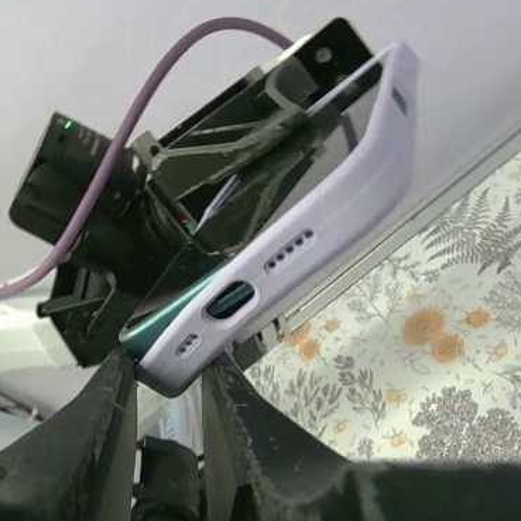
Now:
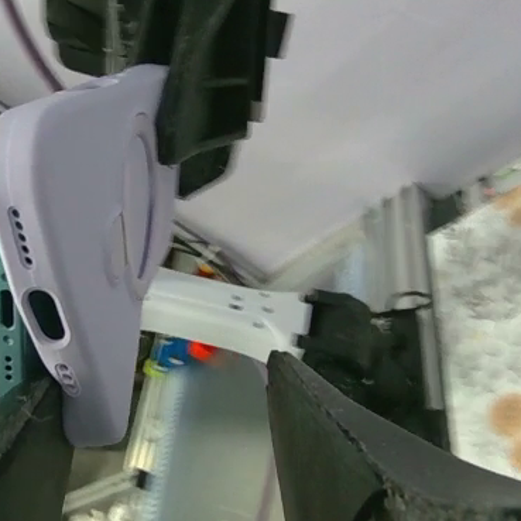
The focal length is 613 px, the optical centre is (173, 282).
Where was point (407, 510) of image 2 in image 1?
on the gripper
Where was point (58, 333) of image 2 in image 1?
moved
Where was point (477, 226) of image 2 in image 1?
[276, 363]
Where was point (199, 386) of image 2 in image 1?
out of view
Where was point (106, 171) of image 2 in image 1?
moved
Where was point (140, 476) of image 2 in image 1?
out of view
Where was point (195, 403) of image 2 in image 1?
out of view
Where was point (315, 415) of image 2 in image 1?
on the gripper
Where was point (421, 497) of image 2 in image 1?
on the gripper
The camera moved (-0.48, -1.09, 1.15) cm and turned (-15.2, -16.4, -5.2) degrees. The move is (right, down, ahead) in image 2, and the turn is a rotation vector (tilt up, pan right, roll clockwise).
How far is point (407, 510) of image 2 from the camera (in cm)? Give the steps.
In image 1: it moves with the camera, so can't triangulate
Depth by eye ~ 5.9 cm
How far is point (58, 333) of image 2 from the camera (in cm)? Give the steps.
In image 1: it moved, so can't triangulate
Depth by eye ~ 12.5 cm
